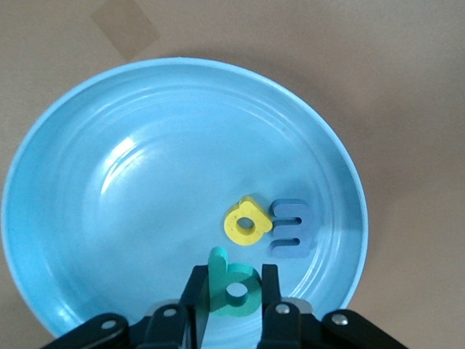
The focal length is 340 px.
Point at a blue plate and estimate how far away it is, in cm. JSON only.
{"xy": [134, 206], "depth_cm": 19.8}
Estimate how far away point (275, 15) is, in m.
0.178
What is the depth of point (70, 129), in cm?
17.6
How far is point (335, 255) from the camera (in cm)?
20.0
